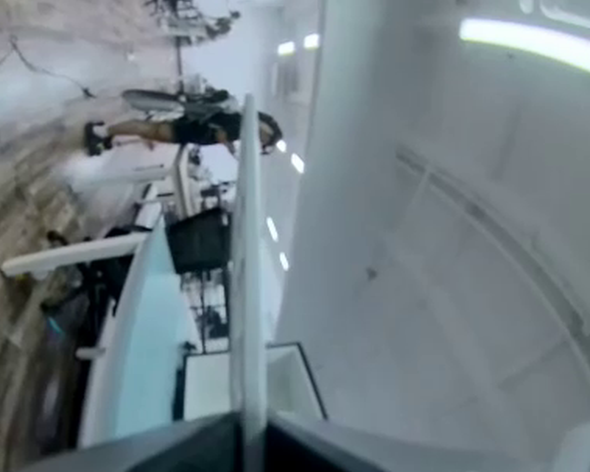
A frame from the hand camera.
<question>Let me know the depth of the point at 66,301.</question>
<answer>106.1 centimeters</answer>
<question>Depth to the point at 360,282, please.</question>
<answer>350.5 centimeters</answer>
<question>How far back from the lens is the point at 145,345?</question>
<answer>46.0 centimeters</answer>
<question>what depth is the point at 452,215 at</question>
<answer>223.2 centimeters</answer>
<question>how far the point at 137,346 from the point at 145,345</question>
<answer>5.1 centimeters</answer>
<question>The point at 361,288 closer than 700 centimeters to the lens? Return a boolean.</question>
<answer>True</answer>
